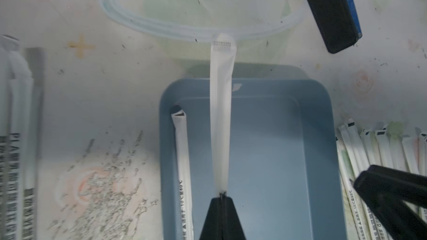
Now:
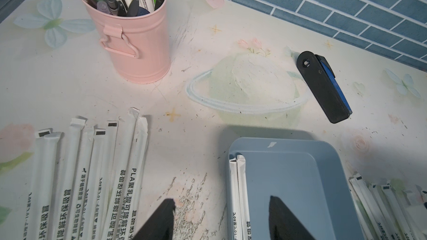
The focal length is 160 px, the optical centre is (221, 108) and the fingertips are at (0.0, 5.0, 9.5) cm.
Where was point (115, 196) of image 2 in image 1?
out of view
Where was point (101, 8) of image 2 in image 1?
out of view
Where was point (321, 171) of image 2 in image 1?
[304, 120]
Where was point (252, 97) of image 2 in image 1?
[216, 16]
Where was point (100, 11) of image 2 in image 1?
out of view
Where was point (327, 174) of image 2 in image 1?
[311, 123]
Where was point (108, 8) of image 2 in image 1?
out of view
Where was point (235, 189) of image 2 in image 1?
[182, 152]
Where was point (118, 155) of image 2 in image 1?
out of view
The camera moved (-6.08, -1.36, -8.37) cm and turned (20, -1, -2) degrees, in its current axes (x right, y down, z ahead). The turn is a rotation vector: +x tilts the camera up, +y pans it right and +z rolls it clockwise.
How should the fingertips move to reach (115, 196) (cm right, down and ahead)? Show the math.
Same point in image 1: out of view, so can't triangulate
Depth ≈ 19.9 cm
Right of the camera ≈ -13.1 cm
Down from the camera ≈ 10.2 cm
Offset = (right, down, depth) - fingertips = (-13.1, 10.2, 19.9) - (0.0, 5.0, 9.5) = (-13.1, 5.2, 10.4) cm
Between the fingers? no
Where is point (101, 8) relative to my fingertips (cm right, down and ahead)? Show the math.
Same point in image 1: out of view, so can't triangulate
Depth ≈ 16.4 cm
Right of the camera ≈ -12.2 cm
Down from the camera ≈ -9.6 cm
Offset = (right, down, depth) - fingertips = (-12.2, -9.6, 16.4) - (0.0, 5.0, 9.5) = (-12.2, -14.6, 6.9) cm
Between the fingers? no
